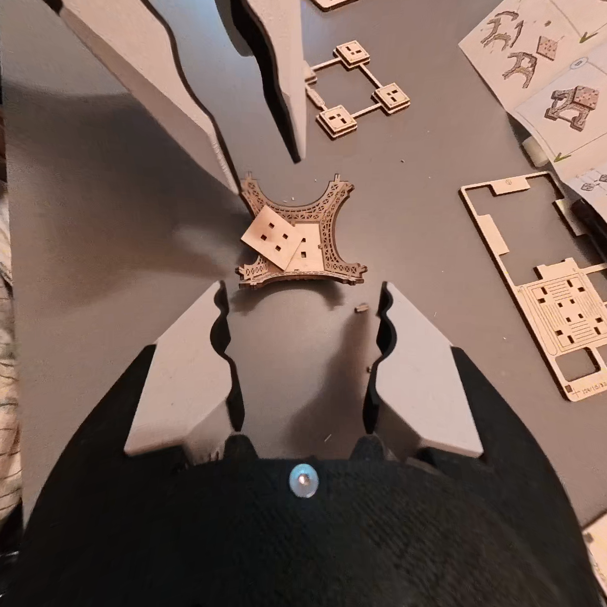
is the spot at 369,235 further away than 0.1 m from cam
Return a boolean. True
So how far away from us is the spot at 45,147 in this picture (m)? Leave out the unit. 0.178
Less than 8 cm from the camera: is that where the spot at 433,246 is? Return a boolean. False
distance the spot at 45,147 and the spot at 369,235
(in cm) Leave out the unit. 23.6
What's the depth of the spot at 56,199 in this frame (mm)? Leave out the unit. 168
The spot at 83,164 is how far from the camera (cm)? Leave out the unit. 17.7
